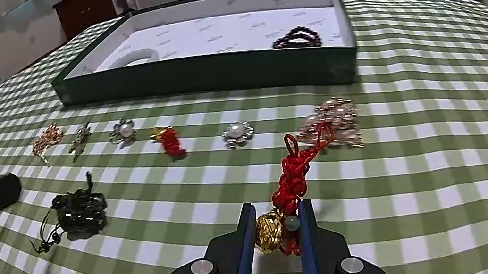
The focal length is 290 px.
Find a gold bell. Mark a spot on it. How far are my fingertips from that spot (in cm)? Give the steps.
Where the fingertips would meet: pixel (279, 219), depth ≈ 12.9 cm
Gold bell: pixel (269, 228), depth ≈ 12.1 cm
Forward = object depth - fingertip depth = 12.1 - 12.9 = -0.8 cm
Right of the fingertips ≈ -0.5 cm
Down from the fingertips ≈ 0.2 cm
Total distance = sqrt(forward^2 + right^2 + down^2) = sqrt((-0.8)^2 + (-0.5)^2 + 0.2^2) = 1.0 cm
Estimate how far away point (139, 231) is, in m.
0.155
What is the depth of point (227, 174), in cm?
18.2
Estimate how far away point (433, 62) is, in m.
0.256
